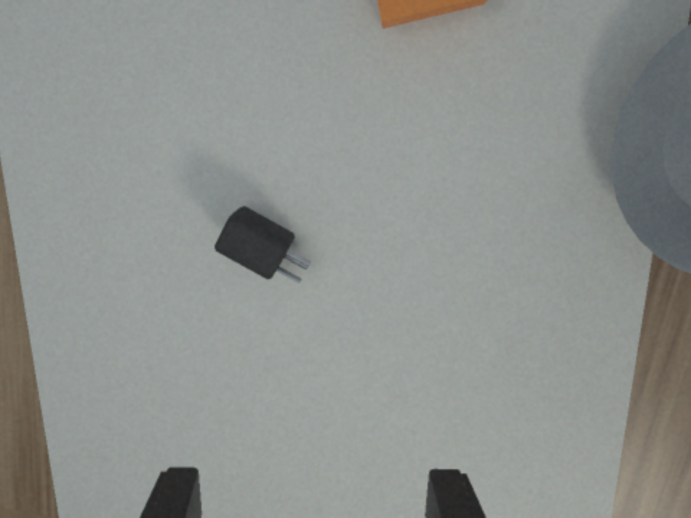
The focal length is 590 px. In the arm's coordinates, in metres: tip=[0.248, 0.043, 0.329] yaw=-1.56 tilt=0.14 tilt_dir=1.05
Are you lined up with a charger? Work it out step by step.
Charger: pixel (258, 243)
Going straight down, the gripper lands at: (365, 226)
Error right in the image ≈ -0.060 m
Error up in the image ≈ -0.004 m
Image right, in the arm's axes = (cos(yaw), sin(yaw)) = (cos(-1.56), sin(-1.56)) = (0.011, -1.000)
Image up, in the arm's axes = (-sin(yaw), cos(yaw)) = (1.000, 0.011)
Move = error right × image right + error up × image up = -0.060 × (0.011, -1.000) + (-0.004) × (1.000, 0.011) = (-0.005, 0.060) m
Target = tip + move = (0.248, 0.043) + (-0.005, 0.060) = (0.243, 0.103) m
Length of the move = √((-0.005)² + 0.060²) = 0.060 m
Lined up (within 0.02 m)? 0.060 ≥ 0.02, so no
